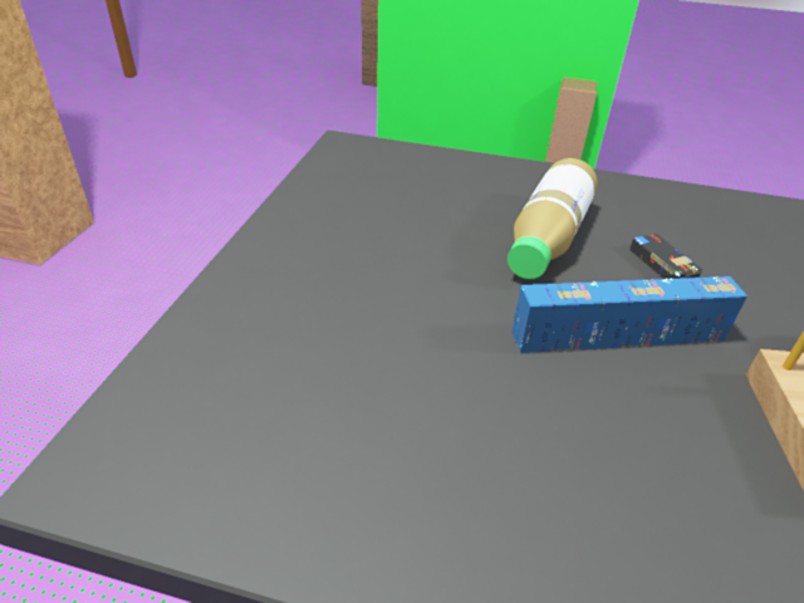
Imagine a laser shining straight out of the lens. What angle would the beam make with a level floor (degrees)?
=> 39
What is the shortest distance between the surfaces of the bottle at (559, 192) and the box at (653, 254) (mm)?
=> 44
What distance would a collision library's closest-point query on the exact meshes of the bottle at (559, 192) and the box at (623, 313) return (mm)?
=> 43
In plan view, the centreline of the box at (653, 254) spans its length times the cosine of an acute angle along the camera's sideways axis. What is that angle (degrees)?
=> 69
